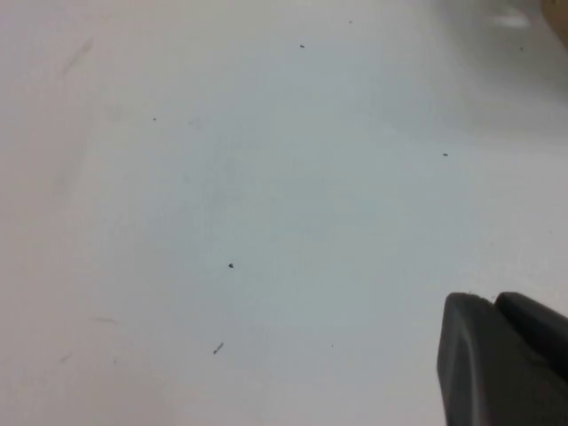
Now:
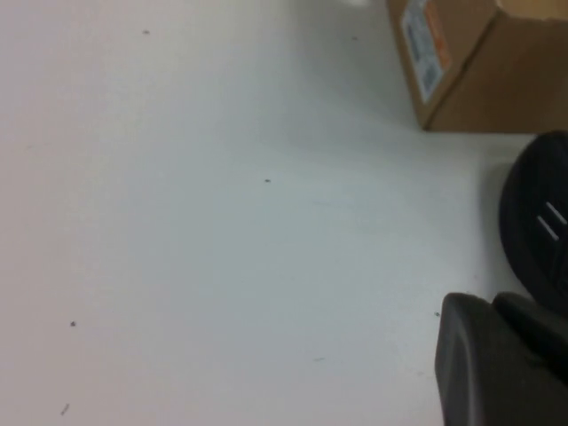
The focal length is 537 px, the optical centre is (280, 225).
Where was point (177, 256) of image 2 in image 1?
[345, 212]
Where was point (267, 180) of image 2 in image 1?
[445, 154]
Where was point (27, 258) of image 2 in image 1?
[183, 204]
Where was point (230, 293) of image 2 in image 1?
[410, 251]
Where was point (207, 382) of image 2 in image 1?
[388, 338]
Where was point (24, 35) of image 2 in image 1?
[196, 47]
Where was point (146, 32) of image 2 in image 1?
[309, 46]
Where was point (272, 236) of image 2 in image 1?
[457, 202]
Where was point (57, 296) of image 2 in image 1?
[211, 238]
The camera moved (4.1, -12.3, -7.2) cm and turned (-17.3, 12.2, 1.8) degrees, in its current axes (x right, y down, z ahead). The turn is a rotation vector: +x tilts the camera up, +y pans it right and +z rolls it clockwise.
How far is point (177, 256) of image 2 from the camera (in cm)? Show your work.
Match in image 1: (345, 212)
Lens distortion: small
Without the rotation = (345, 212) rotated by (17.3, -12.2, -1.8) degrees = (227, 43)
Shift in y = 43 - 256 = -213 px
Pixels from centre = 43 - 225 = -182 px
Depth = (focal length · move down - pixels from centre · move ahead) / shift = (537 · (-12.3) - (-182) · (-7.2)) / (-213) = (-6605.1 - 1310.4) / (-213) = -7915.5 / (-213) = 37.2 cm
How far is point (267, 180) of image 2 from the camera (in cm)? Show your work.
Match in image 1: (445, 154)
Lens distortion: small
Without the rotation = (445, 154) rotated by (17.3, -12.2, -1.8) degrees = (329, -21)
Shift in y = -21 - 180 = -201 px
Pixels from centre = -21 - 225 = -246 px
Depth = (focal length · move down - pixels from centre · move ahead) / shift = (537 · (-12.3) - (-246) · (-7.2)) / (-201) = (-6605.1 - 1771.2) / (-201) = -8376.3 / (-201) = 41.7 cm
